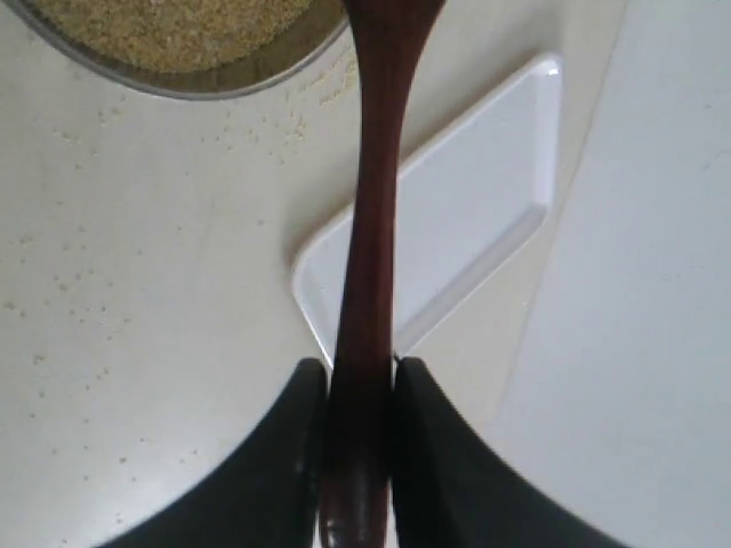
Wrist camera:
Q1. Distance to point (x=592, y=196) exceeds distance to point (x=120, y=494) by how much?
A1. 20.8 centimetres

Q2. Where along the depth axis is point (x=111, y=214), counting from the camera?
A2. 25.1 centimetres

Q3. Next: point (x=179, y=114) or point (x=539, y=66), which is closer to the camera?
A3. Point (x=179, y=114)

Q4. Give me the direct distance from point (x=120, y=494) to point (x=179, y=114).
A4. 24.3 centimetres

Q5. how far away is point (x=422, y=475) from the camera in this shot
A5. 7.9 centimetres

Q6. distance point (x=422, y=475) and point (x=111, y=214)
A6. 21.5 centimetres

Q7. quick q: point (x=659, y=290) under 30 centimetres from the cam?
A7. No

